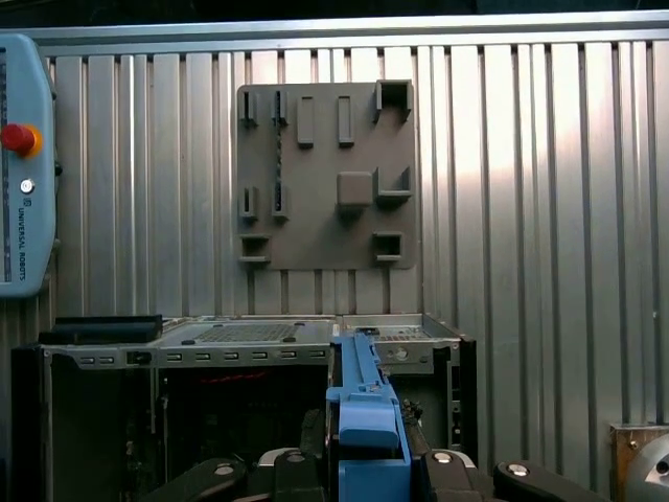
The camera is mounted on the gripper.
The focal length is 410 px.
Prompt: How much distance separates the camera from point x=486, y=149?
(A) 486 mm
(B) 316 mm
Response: A

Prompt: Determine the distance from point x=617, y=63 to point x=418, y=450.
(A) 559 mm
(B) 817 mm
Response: A

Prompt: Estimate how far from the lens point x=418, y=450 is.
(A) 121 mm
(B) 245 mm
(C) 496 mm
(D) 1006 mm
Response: A

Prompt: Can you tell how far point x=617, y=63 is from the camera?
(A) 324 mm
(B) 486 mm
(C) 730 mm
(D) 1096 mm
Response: B

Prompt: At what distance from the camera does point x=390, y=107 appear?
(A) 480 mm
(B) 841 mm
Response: A

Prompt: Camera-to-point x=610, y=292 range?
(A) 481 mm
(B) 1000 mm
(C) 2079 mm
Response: A

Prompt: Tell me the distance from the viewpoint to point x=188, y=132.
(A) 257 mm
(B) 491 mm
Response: B

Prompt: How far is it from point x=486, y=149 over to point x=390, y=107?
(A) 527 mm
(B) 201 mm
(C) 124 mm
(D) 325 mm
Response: C

